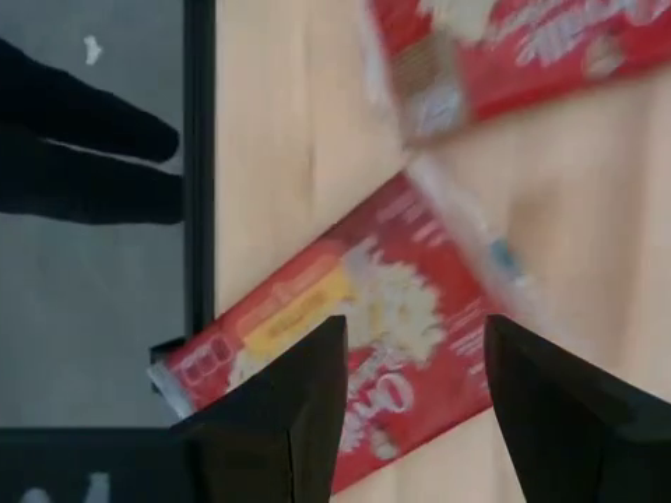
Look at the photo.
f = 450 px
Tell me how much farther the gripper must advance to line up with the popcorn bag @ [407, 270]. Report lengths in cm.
8.4
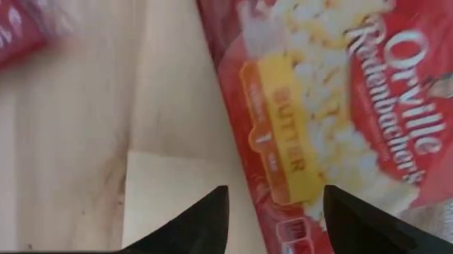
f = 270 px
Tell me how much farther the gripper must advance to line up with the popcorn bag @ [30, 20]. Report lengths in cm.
0.7
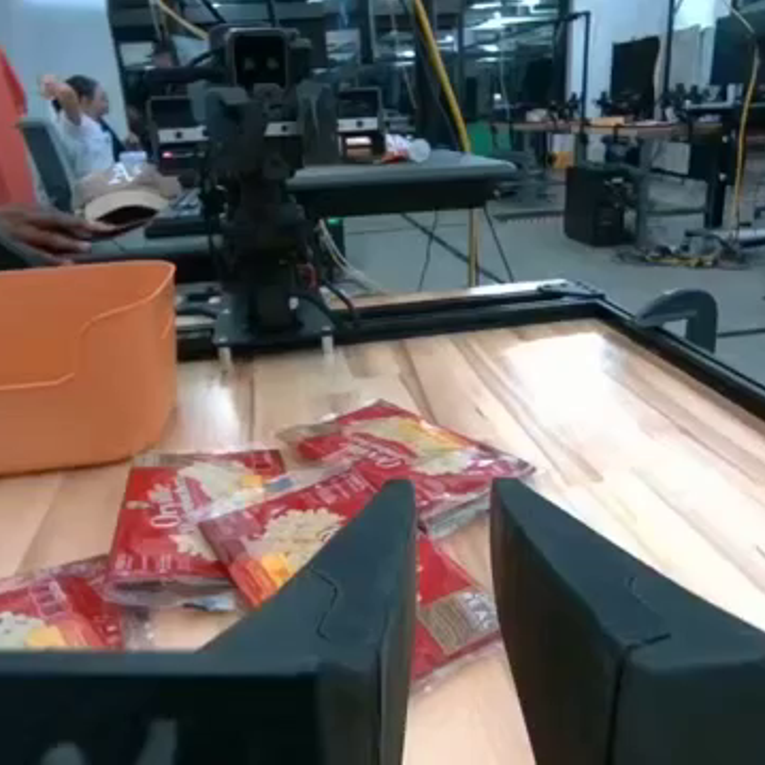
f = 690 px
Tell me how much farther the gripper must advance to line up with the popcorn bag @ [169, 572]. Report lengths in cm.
20.9
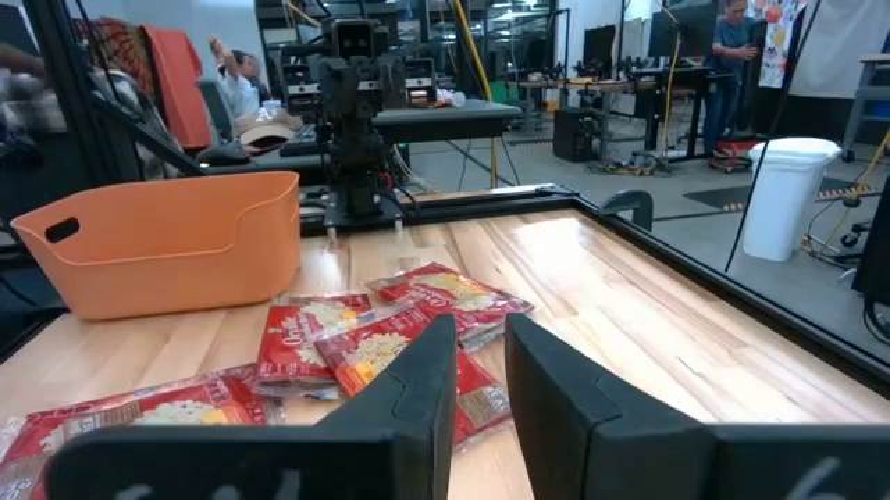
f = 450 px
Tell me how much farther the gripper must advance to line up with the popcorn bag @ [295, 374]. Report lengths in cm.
20.9
